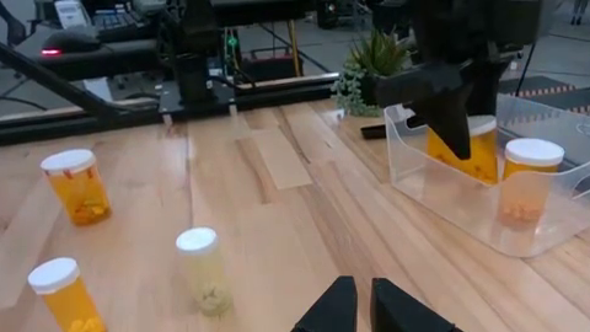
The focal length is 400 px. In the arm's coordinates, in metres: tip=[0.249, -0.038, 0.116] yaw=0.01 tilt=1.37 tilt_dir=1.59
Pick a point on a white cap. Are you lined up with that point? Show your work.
White cap: at (57, 272)
Spot straight below the gripper: below the picture
Gap right in the picture: about -0.186 m
Gap up in the picture: about 0.111 m
Picture right, in the arm's axes = (cos(yaw), sin(yaw)) = (cos(0.01), sin(0.01)) = (1.000, 0.010)
Picture up, in the arm's axes = (-sin(yaw), cos(yaw)) = (-0.010, 1.000)
Move = gap right * picture right + gap up * picture up = -0.186 * (1.000, 0.010) + 0.111 * (-0.010, 1.000) = (-0.187, 0.109) m
Target = tip + move = (0.249, -0.038) + (-0.187, 0.109) = (0.062, 0.071) m
Distance to move = sqrt((-0.187)^2 + 0.109^2) = 0.216 m
Lined up (within 0.02 m)? 0.216 >= 0.02, so no
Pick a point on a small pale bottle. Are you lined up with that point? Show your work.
Small pale bottle: at (197, 241)
Spot straight below the gripper: below the picture
Gap right in the picture: about -0.105 m
Gap up in the picture: about 0.140 m
Picture right, in the arm's axes = (cos(yaw), sin(yaw)) = (cos(0.01), sin(0.01)) = (1.000, 0.010)
Picture up, in the arm's axes = (-sin(yaw), cos(yaw)) = (-0.010, 1.000)
Move = gap right * picture right + gap up * picture up = -0.105 * (1.000, 0.010) + 0.140 * (-0.010, 1.000) = (-0.106, 0.139) m
Target = tip + move = (0.249, -0.038) + (-0.106, 0.139) = (0.143, 0.101) m
Distance to move = sqrt((-0.106)^2 + 0.139^2) = 0.175 m
Lined up (within 0.02 m)? 0.175 >= 0.02, so no
